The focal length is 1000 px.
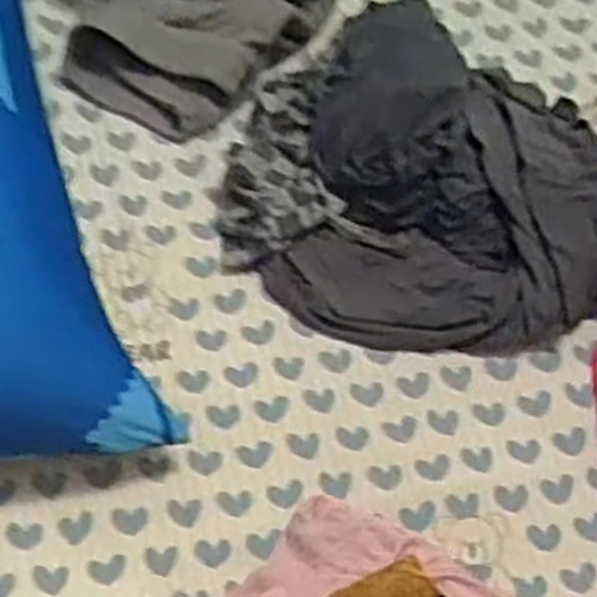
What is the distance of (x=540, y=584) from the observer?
0.871 metres

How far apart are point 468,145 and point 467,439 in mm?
314

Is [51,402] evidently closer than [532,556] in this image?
Yes

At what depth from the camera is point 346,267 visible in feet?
3.376

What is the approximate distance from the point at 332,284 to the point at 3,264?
0.335 m

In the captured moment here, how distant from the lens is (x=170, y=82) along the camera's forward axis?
1128 millimetres

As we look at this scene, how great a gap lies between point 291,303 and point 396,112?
0.759 ft

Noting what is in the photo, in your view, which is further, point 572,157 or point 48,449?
point 572,157

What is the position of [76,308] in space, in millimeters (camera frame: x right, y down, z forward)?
(-190, 9, 851)

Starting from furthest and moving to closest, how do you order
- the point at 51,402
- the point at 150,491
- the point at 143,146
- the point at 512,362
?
the point at 143,146, the point at 512,362, the point at 150,491, the point at 51,402

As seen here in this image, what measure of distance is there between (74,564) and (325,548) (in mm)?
330

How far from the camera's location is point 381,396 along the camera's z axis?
96.9 cm

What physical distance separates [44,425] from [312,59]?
0.607m

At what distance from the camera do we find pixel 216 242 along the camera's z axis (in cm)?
104.6

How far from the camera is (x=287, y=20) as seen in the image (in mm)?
1187

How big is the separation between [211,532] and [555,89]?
67.4 centimetres

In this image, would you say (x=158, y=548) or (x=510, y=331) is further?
(x=510, y=331)

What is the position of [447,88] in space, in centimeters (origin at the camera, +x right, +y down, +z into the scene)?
(15.7, -21.9, 110.4)

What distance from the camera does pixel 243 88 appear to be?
1.156 metres

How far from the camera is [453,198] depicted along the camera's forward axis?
1048mm

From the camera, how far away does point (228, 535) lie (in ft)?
2.833

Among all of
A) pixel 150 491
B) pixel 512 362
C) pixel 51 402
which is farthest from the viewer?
pixel 512 362

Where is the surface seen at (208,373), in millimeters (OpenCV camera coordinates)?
(-86, 72, 955)
